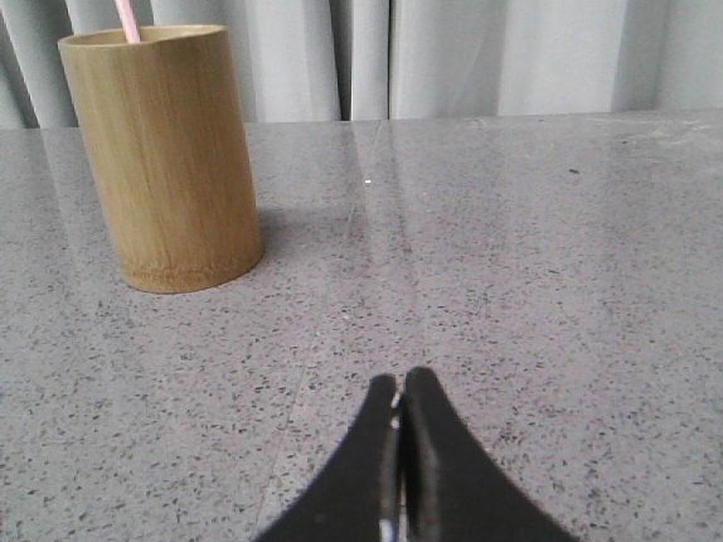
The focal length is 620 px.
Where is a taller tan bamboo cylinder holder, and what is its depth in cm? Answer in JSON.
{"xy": [158, 105], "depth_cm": 29.0}
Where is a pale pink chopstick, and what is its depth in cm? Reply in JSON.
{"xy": [127, 11], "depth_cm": 33.3}
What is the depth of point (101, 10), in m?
0.654
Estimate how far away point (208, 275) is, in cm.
33.3
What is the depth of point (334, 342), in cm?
28.6
